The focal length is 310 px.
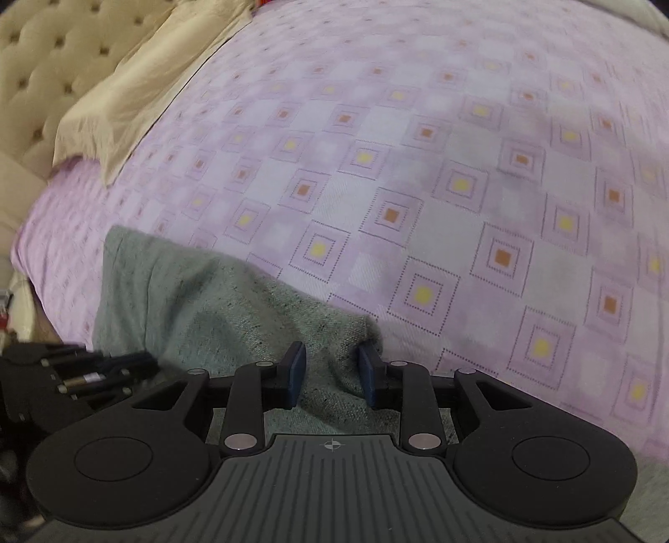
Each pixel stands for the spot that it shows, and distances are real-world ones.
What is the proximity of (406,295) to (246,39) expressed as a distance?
0.613 m

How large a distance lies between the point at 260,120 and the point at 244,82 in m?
0.132

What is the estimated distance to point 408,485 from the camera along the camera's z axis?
4.6 cm

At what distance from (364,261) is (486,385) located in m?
0.132

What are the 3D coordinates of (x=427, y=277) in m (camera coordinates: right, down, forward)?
(0.056, -0.003, 0.184)

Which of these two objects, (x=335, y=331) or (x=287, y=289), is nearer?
(x=335, y=331)

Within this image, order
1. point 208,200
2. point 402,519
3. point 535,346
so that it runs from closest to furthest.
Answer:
point 402,519 → point 535,346 → point 208,200

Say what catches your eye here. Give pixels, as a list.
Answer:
- pants (209, 301)
- tufted headboard (38, 84)

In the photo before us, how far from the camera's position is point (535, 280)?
158mm

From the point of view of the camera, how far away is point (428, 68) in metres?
0.253

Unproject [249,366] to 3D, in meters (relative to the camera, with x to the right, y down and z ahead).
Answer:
(-0.027, 0.027, 0.094)

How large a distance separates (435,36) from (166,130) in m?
0.415

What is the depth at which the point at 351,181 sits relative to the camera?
230mm

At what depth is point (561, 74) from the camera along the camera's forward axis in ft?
0.646

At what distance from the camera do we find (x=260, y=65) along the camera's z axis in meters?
0.378

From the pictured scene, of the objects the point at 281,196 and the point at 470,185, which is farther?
the point at 281,196

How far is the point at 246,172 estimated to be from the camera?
28.0 centimetres

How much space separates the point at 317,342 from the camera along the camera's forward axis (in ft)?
0.512
